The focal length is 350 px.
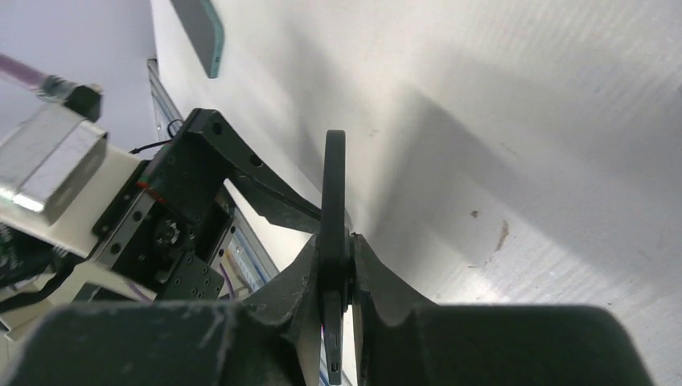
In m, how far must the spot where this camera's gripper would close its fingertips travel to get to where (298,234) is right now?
0.18

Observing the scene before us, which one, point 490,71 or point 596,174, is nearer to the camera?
point 596,174

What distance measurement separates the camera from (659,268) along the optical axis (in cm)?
11.7

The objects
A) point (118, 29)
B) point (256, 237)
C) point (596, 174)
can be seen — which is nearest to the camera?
point (596, 174)

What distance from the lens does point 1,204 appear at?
14.3 centimetres

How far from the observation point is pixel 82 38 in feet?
1.93

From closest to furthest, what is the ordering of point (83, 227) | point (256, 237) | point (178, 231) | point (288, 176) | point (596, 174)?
point (596, 174), point (83, 227), point (178, 231), point (288, 176), point (256, 237)

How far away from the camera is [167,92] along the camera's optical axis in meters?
0.61

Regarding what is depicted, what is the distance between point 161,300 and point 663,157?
9.59 inches

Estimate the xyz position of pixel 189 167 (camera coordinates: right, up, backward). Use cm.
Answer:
(-9.5, 1.8, -21.6)

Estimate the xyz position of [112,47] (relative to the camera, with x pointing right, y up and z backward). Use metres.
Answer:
(-0.413, 0.269, -0.621)

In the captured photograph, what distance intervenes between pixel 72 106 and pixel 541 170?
0.20 meters

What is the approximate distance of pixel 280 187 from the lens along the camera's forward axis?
23.9 cm

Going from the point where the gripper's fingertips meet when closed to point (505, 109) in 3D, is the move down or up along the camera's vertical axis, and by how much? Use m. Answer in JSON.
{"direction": "up", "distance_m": 0.054}

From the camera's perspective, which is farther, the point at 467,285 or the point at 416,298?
the point at 467,285

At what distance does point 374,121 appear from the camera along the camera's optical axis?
20.8 cm

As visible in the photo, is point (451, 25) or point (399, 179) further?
point (399, 179)

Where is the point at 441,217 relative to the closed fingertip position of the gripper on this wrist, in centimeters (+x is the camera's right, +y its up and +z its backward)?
(5.5, 0.6, -3.7)

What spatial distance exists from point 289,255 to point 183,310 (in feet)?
1.09

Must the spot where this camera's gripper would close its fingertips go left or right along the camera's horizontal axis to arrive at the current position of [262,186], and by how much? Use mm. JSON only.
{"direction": "left", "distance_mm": 52}

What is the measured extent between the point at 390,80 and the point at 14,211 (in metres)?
0.19

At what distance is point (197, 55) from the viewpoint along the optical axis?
42.7cm

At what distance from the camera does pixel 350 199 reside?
24.9 cm

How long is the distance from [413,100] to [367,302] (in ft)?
0.43

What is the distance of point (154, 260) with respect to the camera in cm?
21.4

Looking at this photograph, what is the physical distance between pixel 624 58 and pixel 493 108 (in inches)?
1.82

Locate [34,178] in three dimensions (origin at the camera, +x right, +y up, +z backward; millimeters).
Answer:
(-123, 7, -138)
